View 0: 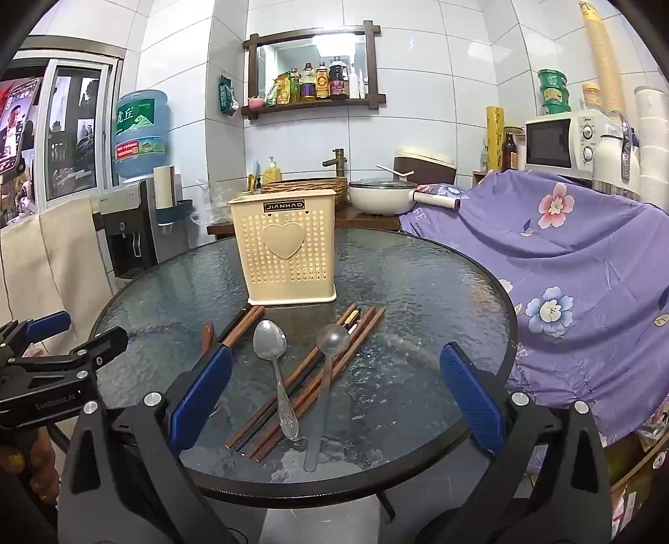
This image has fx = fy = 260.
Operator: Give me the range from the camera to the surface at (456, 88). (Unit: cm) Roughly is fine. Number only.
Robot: 104
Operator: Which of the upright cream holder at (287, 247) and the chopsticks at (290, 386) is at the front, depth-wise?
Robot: chopsticks
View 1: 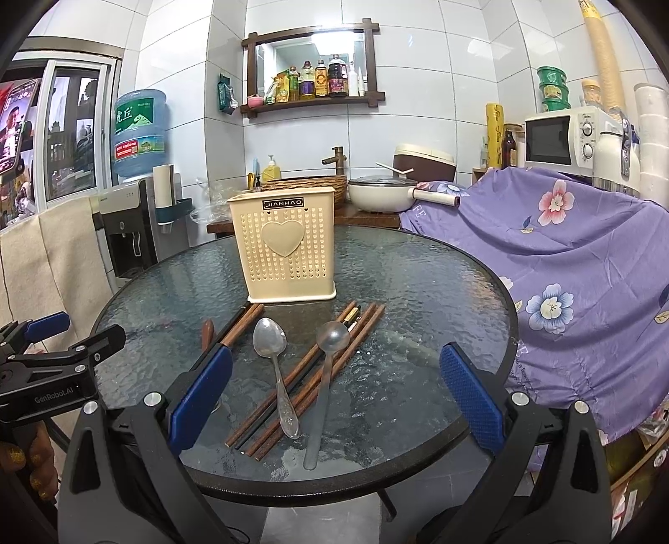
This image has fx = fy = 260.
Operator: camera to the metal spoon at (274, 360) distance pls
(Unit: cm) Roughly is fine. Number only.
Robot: 25
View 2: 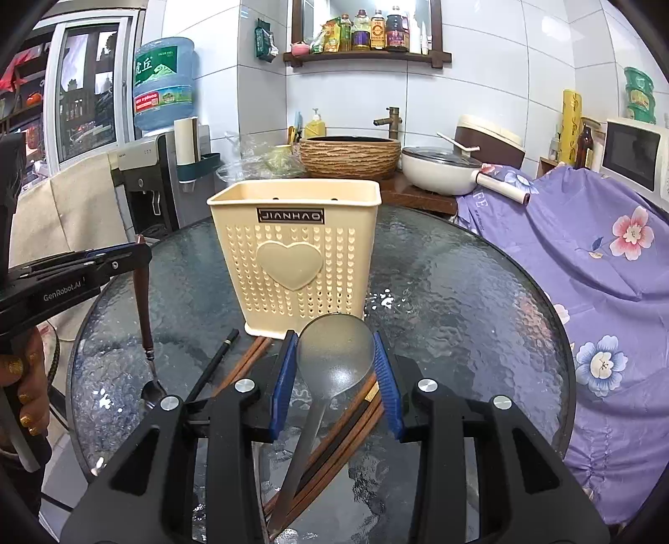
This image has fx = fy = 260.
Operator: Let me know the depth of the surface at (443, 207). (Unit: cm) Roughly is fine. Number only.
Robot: 72
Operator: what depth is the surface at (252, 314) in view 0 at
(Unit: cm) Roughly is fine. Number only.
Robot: 34
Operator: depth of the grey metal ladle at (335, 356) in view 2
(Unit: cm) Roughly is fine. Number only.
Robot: 11
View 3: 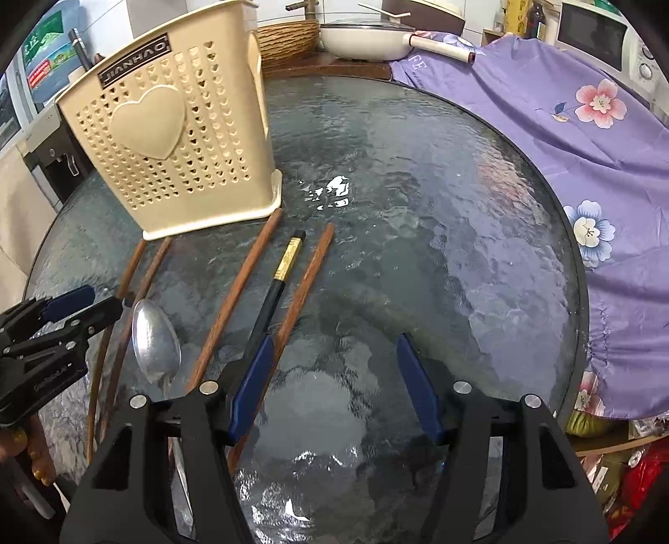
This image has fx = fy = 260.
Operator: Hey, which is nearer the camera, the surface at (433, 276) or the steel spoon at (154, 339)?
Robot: steel spoon at (154, 339)
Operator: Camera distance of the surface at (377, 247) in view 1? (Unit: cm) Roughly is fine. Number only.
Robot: 59
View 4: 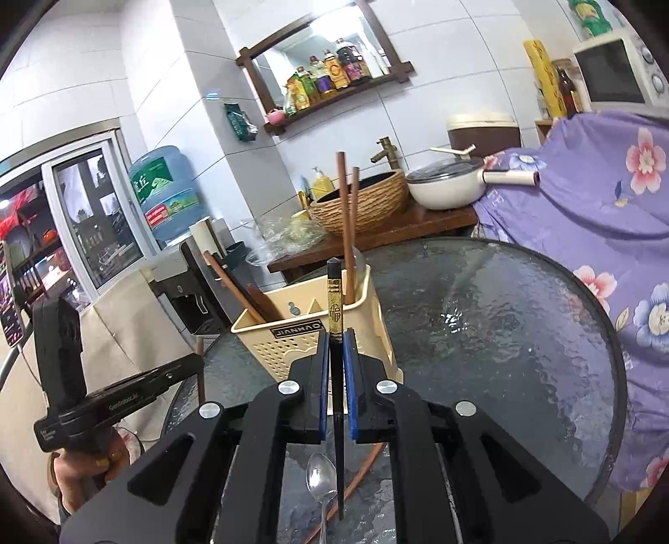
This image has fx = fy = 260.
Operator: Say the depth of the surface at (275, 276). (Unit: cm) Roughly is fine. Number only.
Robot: 111
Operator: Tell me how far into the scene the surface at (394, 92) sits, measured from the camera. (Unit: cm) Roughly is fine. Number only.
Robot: 93
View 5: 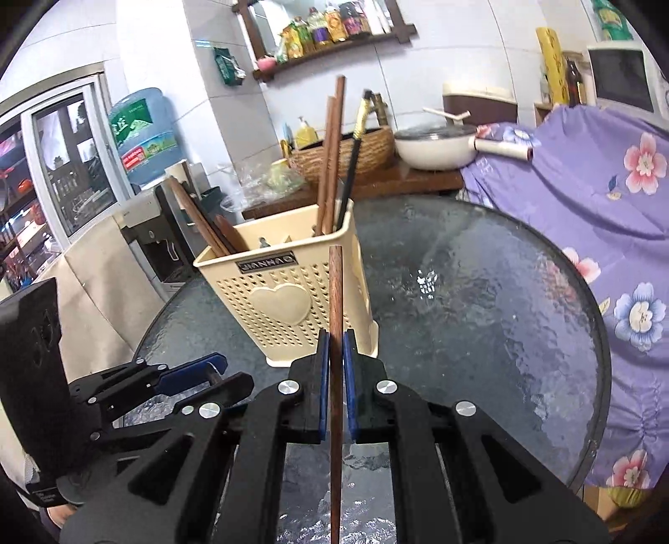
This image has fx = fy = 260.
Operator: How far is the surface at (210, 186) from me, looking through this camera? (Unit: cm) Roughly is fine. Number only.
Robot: 97
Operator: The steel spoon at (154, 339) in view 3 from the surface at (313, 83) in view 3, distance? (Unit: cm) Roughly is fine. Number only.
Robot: 52
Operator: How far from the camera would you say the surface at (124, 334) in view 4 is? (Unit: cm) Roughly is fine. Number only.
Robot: 79
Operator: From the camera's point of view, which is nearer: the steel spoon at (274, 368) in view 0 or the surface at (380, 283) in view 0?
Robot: steel spoon at (274, 368) in view 0
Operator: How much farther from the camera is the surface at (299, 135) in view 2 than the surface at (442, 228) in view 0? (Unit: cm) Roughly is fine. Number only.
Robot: 27
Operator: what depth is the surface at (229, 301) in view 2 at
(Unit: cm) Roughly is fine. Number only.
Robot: 33
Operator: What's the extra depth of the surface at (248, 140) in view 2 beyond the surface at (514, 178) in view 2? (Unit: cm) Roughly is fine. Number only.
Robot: 27
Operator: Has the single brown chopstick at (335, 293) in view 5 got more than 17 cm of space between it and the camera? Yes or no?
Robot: no
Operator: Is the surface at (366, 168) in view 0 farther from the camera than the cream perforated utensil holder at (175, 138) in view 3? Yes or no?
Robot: yes
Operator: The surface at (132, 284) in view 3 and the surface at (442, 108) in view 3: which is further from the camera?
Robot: surface at (442, 108) in view 3
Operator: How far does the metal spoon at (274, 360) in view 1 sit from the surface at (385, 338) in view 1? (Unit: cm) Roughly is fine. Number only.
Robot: 13
